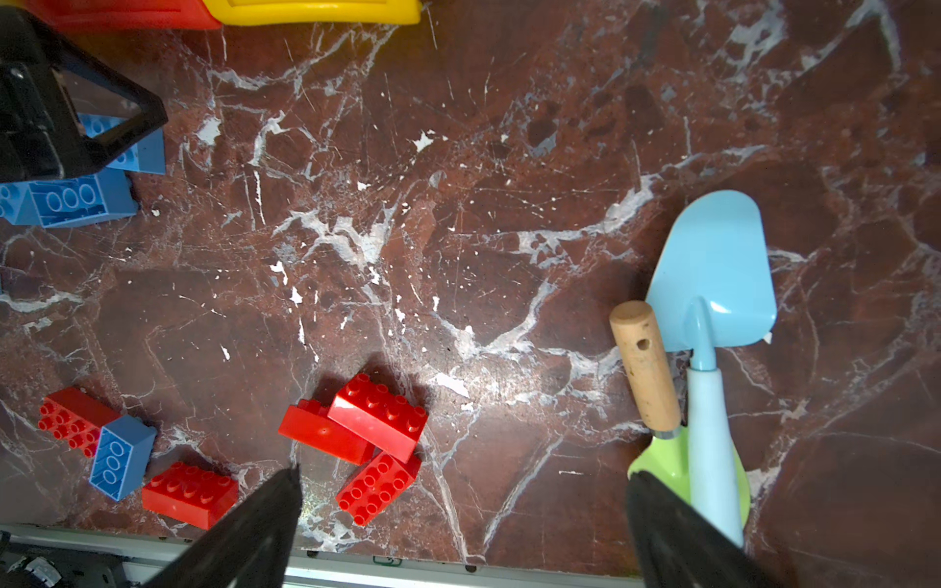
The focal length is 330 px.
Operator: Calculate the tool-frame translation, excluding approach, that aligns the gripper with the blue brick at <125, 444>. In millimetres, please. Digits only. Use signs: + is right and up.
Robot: (-286, -149)
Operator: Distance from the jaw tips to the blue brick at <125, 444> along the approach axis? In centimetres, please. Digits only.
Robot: 14.4
